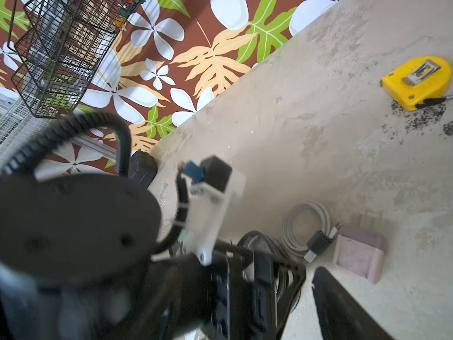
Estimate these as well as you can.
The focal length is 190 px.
What move in the plane at right angles to the fingers makes the tool tip face the yellow tape measure head-on? A rough figure will do.
=> 20 centimeters to the right; 7 centimeters up
Distance the end effector must still advance to draw level with the yellow tape measure? A rough figure will do.
=> about 18 centimeters
